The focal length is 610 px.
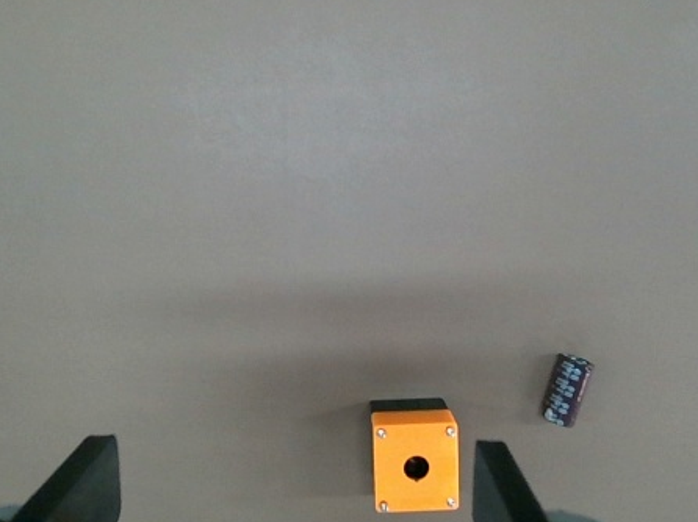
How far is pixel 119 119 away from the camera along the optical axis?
54.3 centimetres

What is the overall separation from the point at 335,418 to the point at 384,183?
0.227 metres

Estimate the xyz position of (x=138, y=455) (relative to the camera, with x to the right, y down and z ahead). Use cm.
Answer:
(-20.2, 18.6, 58.4)

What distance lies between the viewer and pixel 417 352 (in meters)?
0.577

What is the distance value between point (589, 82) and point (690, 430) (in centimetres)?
35.0

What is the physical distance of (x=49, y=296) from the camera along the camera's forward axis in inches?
22.12

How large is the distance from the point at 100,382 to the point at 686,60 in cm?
62.2

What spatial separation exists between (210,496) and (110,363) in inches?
6.32

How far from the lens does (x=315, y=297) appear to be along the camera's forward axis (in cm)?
56.8

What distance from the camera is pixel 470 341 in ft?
1.892

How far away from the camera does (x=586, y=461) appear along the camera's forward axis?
595 mm

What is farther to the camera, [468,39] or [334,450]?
[334,450]

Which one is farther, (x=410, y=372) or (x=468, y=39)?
(x=410, y=372)

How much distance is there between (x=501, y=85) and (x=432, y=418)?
30.7 centimetres

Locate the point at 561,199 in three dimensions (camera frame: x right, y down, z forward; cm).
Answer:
(19.7, -5.8, 56.2)

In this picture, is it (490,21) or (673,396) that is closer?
(490,21)

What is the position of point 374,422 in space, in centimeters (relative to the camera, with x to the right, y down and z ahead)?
(2.3, 14.2, 53.8)

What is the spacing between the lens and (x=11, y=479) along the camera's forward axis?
58.4 centimetres

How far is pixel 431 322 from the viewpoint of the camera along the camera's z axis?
1.882 ft

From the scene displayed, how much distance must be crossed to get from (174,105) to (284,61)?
4.22 inches

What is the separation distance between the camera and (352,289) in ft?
1.863
